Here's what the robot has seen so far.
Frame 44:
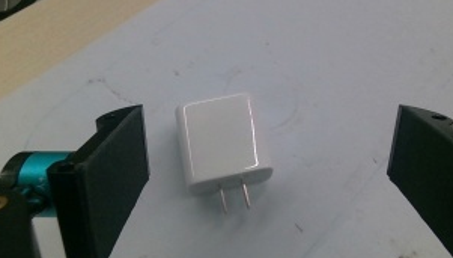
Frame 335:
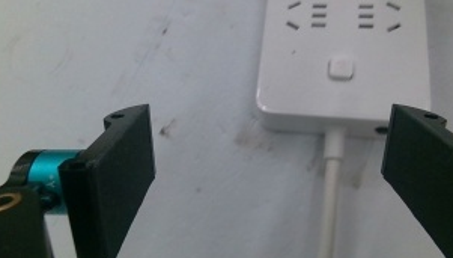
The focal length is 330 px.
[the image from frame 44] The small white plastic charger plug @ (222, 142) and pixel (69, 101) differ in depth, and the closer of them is the small white plastic charger plug @ (222, 142).
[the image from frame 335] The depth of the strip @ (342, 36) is 17.4cm.
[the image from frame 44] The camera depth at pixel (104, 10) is 25.9cm.
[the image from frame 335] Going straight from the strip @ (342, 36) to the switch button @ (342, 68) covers 2.1cm.
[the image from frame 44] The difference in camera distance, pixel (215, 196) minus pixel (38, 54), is -4.9cm.
